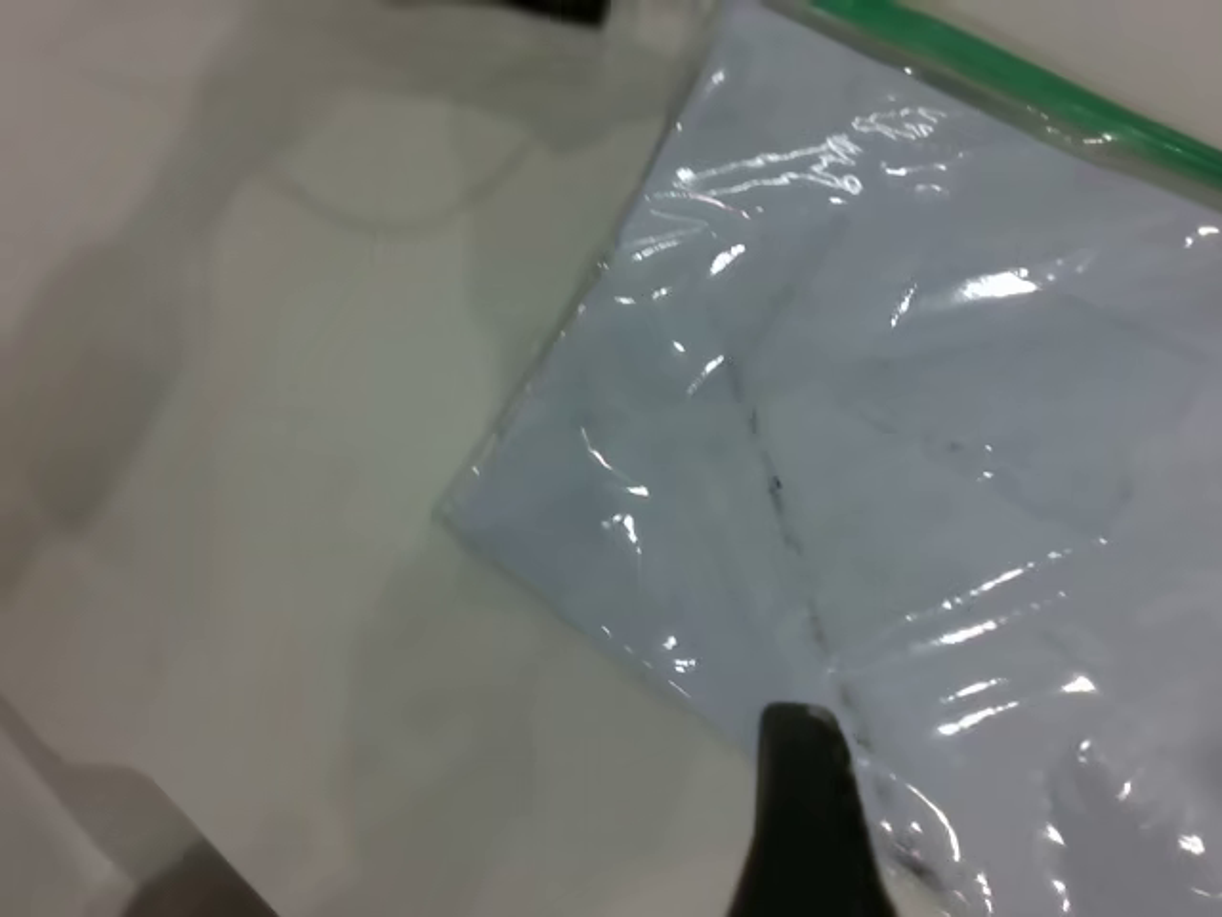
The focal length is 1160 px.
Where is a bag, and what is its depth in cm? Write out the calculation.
Location: (917, 423)
Edge pixels: (831, 707), (1155, 140)
Size in pixels = sqrt((1155 - 831)**2 + (707 - 140)**2) = 653 px
Physical size ~ 19.7 cm
Depth = focal length * physical size / size in pixels = 1160 * 19.7 / 653 = 35.0 cm
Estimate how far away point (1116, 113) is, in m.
0.359
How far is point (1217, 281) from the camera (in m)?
0.336
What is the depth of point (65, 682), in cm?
49.3
